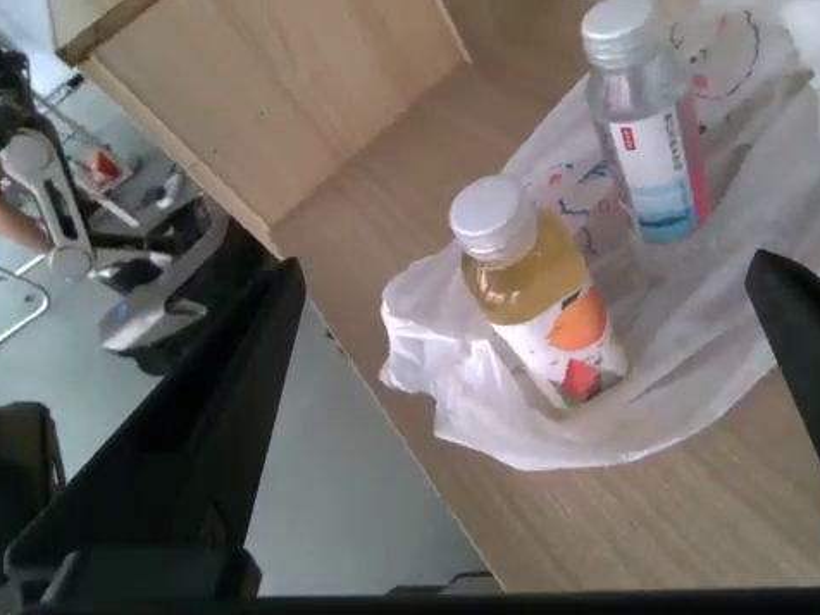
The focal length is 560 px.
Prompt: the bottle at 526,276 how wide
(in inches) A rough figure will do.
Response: Maybe 2 in.

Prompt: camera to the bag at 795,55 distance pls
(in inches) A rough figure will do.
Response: Its depth is about 15 in.

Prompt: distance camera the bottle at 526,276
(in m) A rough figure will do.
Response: Around 0.28 m.

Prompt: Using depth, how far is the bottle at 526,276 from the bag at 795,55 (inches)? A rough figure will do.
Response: I'd say 11 in.

